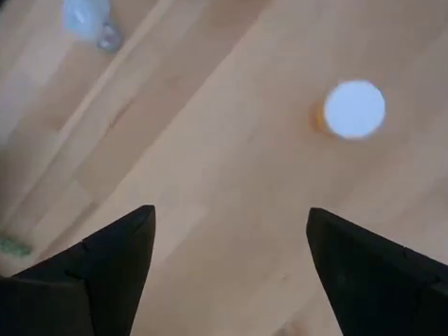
If some code reports x(the white bottle seen at (x=86, y=8)) < x(the white cap seen at (x=354, y=104)) for this photo, which way across the image, right or left, does its x-axis run?
right
Would lifting the white bottle seen at (x=86, y=8) straight up in the picture leave it on the right side of the image?
no
Going to the white cap seen at (x=354, y=104) and then back again, does the gripper move leftward first, in the camera's view?
no
Suppose the gripper picks items starting from the bottom of the frame and working up. Which of the white bottle seen at (x=86, y=8) or the white cap seen at (x=354, y=104) does it pick second?
the white bottle
